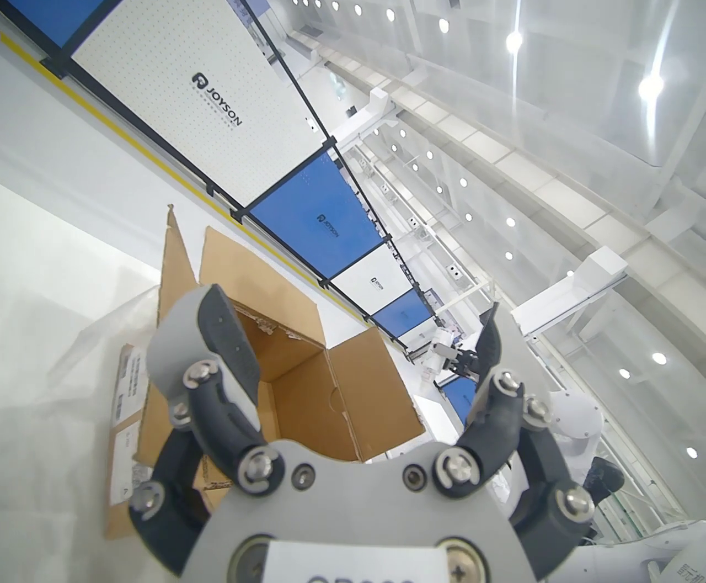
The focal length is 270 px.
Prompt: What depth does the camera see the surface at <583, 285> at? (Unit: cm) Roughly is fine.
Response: 701 cm

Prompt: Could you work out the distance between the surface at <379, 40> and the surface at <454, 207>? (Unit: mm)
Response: 6500 mm

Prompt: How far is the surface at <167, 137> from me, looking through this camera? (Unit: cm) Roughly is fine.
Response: 185 cm

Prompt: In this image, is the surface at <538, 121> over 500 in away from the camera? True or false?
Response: false

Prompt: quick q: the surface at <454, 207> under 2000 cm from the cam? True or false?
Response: true

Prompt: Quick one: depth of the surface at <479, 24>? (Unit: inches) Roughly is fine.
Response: 250 in

